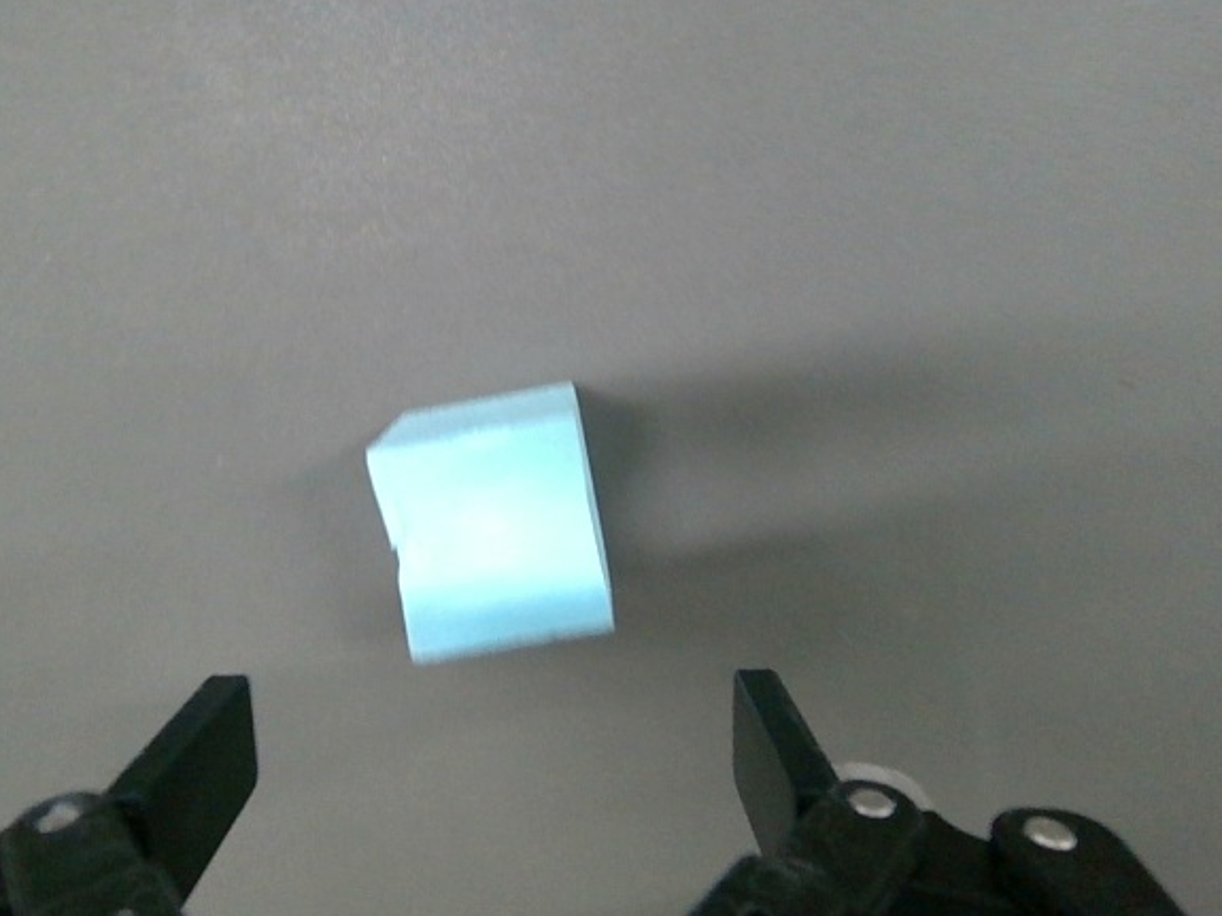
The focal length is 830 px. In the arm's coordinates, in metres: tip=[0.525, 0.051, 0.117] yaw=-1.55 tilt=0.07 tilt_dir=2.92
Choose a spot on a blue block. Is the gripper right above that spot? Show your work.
Blue block: at (494, 523)
Going straight down, the gripper lands at: (513, 612)
Error right in the image ≈ -0.004 m
Error up in the image ≈ 0.025 m
Image right, in the arm's axes = (cos(yaw), sin(yaw)) = (cos(-1.55), sin(-1.55)) = (0.021, -1.000)
Image up, in the arm's axes = (-sin(yaw), cos(yaw)) = (1.000, 0.021)
Move = error right * image right + error up * image up = -0.004 * (0.021, -1.000) + 0.025 * (1.000, 0.021) = (0.025, 0.005) m
Target = tip + move = (0.525, 0.051) + (0.025, 0.005) = (0.550, 0.056) m
Length of the move = sqrt(0.025^2 + 0.005^2) = 0.025 m
Lined up (within 0.02 m)? 0.025 >= 0.02, so no
